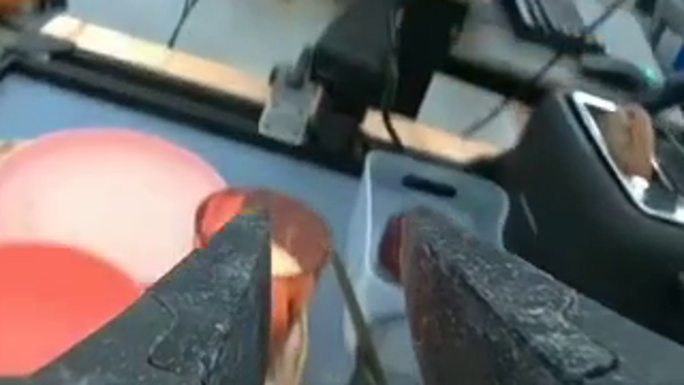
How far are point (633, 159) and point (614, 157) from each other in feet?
0.04

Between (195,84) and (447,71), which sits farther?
(447,71)

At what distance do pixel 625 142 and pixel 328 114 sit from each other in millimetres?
319

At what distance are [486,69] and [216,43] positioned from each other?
210.3cm

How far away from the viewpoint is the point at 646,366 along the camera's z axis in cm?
6.4

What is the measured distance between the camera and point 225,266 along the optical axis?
0.08 meters

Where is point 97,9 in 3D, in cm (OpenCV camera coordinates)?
(-102.8, -76.5, 276.1)

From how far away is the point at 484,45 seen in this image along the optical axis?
1.05 metres

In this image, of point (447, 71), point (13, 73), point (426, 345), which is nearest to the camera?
point (426, 345)

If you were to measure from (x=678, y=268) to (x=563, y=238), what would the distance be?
81 mm

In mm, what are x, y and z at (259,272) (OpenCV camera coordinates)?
(-10, 10, 86)

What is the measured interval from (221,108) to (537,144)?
34.9 centimetres

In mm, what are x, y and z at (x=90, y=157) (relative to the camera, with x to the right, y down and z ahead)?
(-220, -31, 587)

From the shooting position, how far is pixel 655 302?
50.9 centimetres

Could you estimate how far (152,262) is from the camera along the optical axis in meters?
0.53

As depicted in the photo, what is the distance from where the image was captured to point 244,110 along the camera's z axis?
0.79 m

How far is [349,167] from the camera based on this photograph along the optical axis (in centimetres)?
76.4

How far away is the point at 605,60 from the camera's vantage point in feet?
3.59

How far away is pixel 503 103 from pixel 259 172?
50.0cm

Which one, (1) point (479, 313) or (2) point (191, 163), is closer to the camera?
(1) point (479, 313)

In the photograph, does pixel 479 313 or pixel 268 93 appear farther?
pixel 268 93

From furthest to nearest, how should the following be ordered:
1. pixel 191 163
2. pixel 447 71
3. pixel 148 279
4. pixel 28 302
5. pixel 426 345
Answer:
pixel 447 71, pixel 191 163, pixel 148 279, pixel 28 302, pixel 426 345

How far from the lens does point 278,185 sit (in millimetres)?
706
